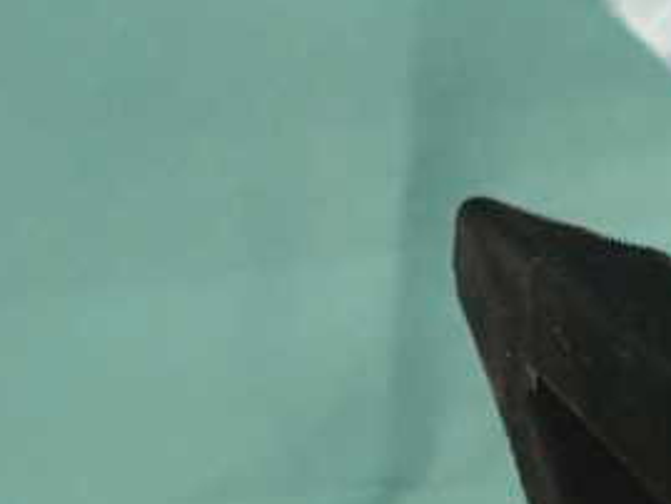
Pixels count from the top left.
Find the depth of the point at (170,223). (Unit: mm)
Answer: 412
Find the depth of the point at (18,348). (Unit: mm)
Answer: 418
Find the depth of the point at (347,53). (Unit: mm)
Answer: 402
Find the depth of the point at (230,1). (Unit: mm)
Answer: 387
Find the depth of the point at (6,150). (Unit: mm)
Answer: 391
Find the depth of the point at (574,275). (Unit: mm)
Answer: 133
